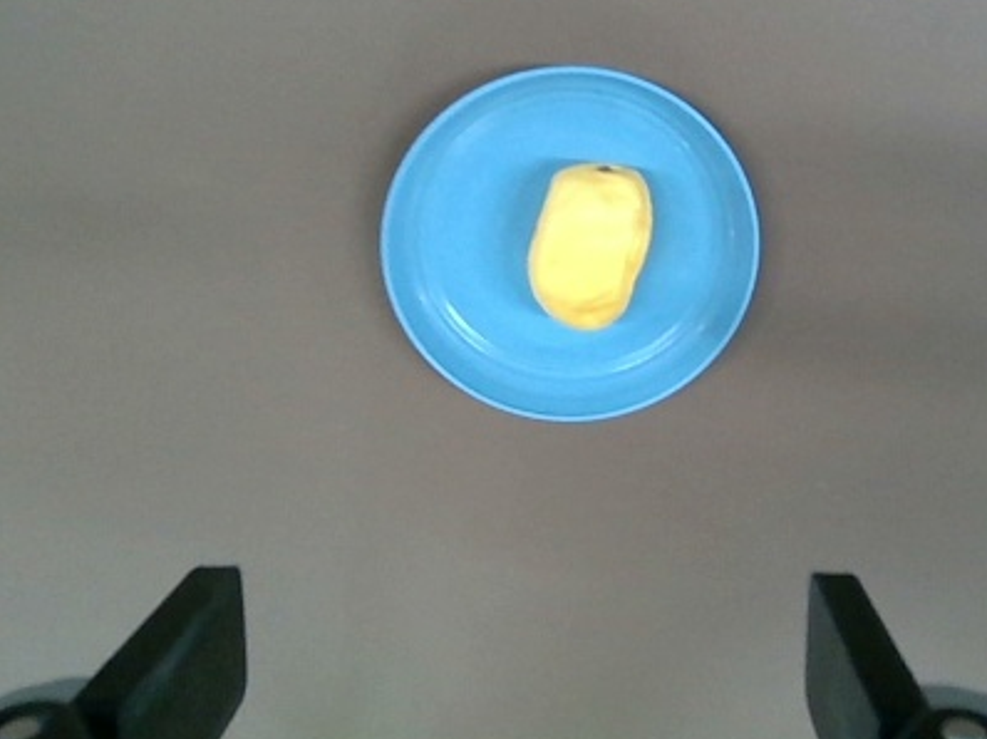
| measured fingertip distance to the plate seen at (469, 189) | 358 millimetres |
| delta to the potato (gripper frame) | right by 13 millimetres, then up by 34 millimetres, then forward by 316 millimetres |
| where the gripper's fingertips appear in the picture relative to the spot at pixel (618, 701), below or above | above |
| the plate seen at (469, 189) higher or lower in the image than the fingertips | higher |
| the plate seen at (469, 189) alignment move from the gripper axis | left by 54 millimetres, then up by 48 millimetres |
